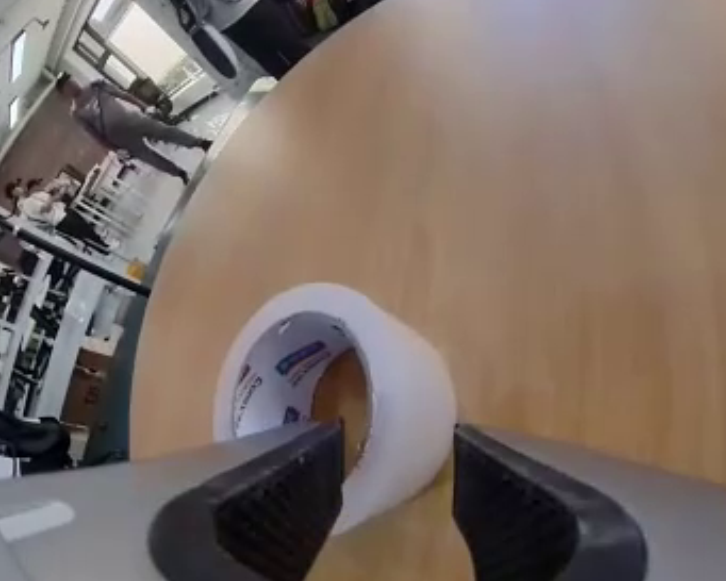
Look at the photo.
**Question:** Locate any table with one point. (Use "NOT_FOUND" if it's out of view.)
**Answer:** [678, 162]

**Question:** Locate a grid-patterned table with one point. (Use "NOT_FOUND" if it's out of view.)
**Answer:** NOT_FOUND

